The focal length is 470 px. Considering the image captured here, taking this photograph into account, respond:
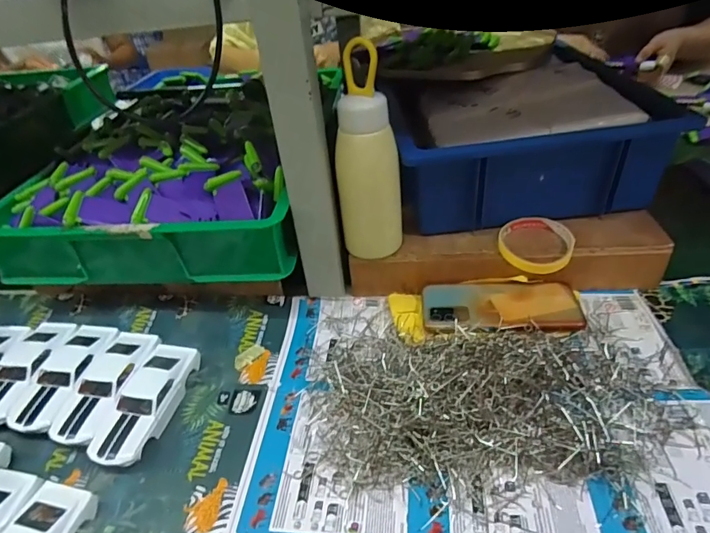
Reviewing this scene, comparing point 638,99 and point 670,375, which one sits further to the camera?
point 638,99

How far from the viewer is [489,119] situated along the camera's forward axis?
548 mm

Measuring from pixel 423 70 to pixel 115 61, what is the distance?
4.047 ft

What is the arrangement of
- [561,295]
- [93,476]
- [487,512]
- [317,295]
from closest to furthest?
[487,512]
[93,476]
[561,295]
[317,295]

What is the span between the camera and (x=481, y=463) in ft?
1.26

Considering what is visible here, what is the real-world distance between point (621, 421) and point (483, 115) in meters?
0.36

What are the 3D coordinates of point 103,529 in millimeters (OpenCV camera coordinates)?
(-206, 215, 382)

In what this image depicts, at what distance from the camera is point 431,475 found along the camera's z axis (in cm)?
38.4

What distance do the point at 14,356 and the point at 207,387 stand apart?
225mm

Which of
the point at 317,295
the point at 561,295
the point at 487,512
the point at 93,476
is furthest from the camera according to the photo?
the point at 317,295

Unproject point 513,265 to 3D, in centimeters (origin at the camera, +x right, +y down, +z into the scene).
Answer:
(17.1, -0.2, 50.2)

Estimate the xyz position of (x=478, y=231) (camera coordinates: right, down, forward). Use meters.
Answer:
(0.144, -0.040, 0.544)

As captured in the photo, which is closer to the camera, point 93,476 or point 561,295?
point 93,476

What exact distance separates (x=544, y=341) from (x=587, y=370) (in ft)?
0.15

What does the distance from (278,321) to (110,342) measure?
18.4cm

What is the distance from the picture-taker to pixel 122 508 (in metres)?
0.40

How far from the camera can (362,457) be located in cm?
40.2

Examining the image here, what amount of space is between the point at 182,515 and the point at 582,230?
484 mm

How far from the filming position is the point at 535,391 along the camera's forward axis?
0.40 meters

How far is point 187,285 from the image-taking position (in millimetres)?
577

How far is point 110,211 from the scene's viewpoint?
0.50 meters

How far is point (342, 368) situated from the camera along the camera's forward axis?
473mm

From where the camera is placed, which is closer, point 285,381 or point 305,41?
point 305,41
